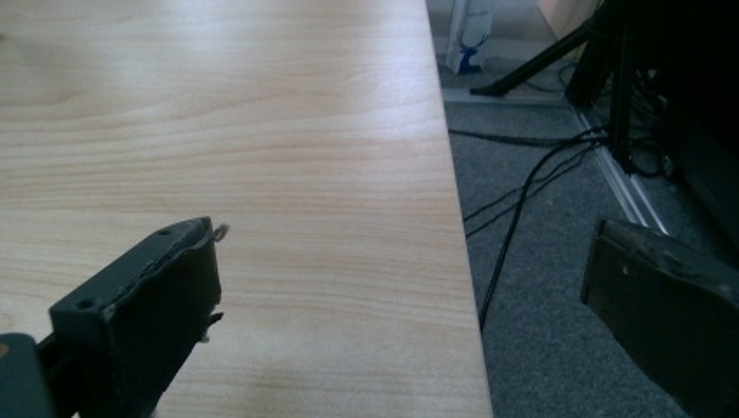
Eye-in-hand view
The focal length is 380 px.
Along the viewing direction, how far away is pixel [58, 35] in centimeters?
25.1 cm

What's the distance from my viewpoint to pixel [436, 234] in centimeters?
14.3 cm

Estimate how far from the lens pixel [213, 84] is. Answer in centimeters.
21.2 cm

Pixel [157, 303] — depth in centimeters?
6.5 cm

